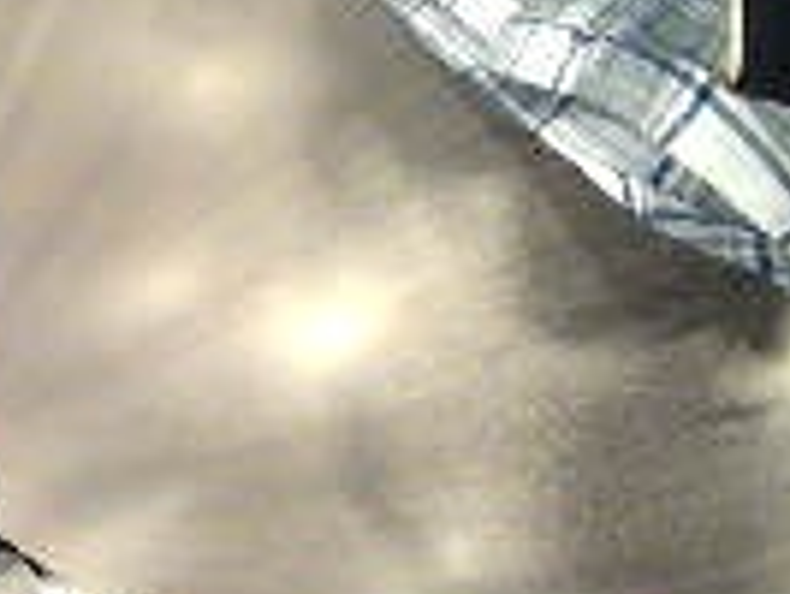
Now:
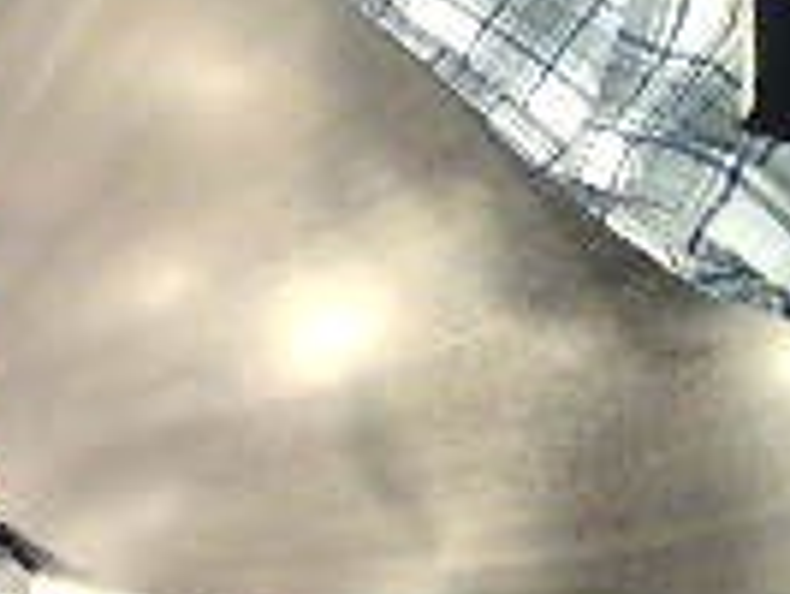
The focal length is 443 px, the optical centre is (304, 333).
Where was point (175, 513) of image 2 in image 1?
[164, 534]
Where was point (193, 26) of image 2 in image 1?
[153, 38]
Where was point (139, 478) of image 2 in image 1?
[129, 496]
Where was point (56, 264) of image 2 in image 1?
[36, 284]
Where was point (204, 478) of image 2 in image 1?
[192, 497]
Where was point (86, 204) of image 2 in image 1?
[60, 224]
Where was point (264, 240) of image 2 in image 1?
[234, 260]
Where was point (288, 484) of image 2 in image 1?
[273, 505]
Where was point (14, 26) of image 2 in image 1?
out of view
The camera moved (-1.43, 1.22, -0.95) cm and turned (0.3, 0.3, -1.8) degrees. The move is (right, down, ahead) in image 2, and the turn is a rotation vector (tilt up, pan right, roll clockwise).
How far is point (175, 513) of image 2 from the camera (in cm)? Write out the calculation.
In image 1: (164, 534)
Lens distortion: too large to triangulate
Depth ≈ 37.3 cm
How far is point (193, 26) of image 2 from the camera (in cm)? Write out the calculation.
In image 1: (153, 38)
Lens distortion: too large to triangulate
Depth ≈ 21.4 cm
